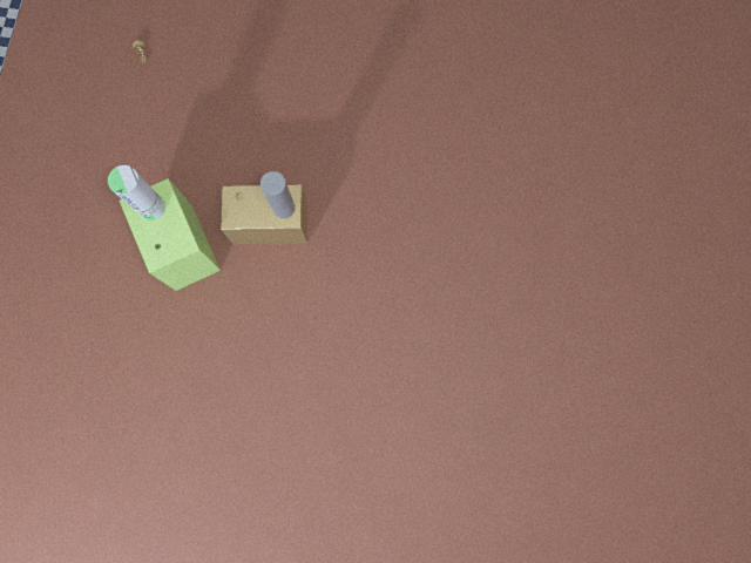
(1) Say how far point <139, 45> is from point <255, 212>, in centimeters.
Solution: 24.2 centimeters
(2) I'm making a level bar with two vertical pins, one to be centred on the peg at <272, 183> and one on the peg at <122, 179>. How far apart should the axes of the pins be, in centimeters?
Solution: 11.2 centimeters
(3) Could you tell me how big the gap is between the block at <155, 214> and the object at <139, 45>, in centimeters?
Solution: 16.5 centimeters
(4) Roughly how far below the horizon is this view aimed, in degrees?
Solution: 78°
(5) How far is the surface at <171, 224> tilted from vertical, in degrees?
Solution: 90°
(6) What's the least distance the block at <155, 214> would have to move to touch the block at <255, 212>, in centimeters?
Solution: 2.1 centimeters
